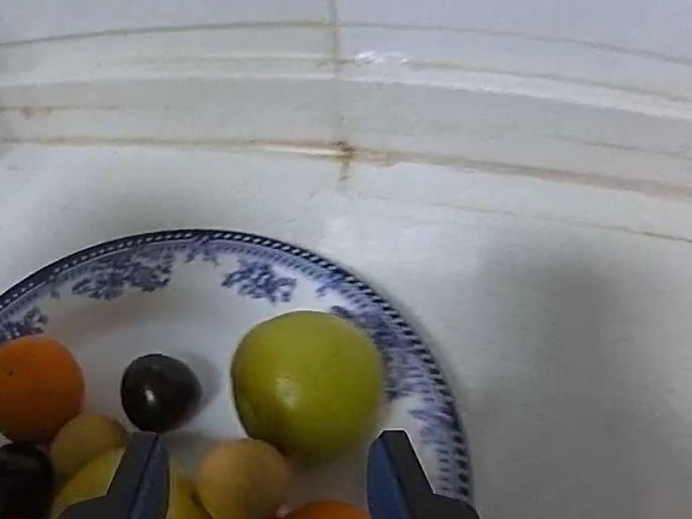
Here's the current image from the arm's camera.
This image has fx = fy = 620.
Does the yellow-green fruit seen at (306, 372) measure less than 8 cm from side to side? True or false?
True.
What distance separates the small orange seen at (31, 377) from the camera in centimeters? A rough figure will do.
~20 cm.
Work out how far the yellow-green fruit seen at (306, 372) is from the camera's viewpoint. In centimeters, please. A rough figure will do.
~17 cm.
